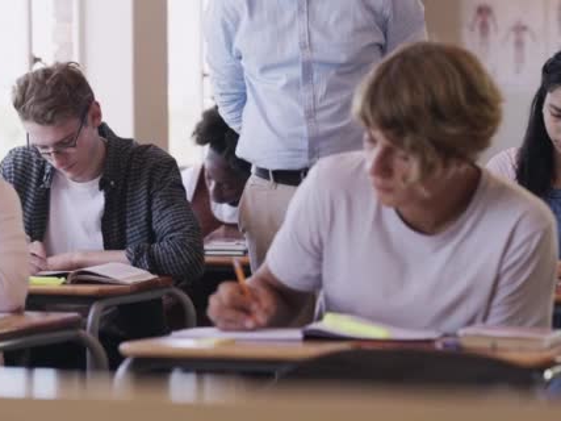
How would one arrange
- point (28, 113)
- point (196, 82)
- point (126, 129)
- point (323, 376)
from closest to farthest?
point (323, 376), point (28, 113), point (126, 129), point (196, 82)

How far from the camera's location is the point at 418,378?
1643 millimetres

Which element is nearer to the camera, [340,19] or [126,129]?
[340,19]

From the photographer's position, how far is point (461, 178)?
234 centimetres

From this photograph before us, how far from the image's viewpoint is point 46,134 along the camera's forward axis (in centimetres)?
384

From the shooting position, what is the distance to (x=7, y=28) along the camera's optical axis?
5863 mm

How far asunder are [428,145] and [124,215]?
201 centimetres

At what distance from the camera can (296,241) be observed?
2417 millimetres

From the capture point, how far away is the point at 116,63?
684 cm

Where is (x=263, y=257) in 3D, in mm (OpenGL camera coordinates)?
(-54, -148, -4126)

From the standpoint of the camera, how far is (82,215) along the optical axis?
13.2 ft

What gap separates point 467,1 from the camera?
1002 cm

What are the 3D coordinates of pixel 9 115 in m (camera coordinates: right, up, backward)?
(-1.22, 0.43, -5.82)

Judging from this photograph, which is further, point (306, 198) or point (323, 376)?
point (306, 198)

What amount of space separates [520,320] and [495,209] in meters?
0.20

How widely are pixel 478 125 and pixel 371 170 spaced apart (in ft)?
0.65

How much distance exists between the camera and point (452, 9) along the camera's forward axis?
396 inches

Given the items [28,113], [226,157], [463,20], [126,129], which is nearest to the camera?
[28,113]

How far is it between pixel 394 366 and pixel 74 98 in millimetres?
2388

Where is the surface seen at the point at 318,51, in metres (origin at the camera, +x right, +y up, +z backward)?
(0.12, 0.49, -4.04)

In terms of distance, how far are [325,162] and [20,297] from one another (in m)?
0.87

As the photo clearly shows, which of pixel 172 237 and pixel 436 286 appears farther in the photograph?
pixel 172 237

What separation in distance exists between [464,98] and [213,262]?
2.49 meters
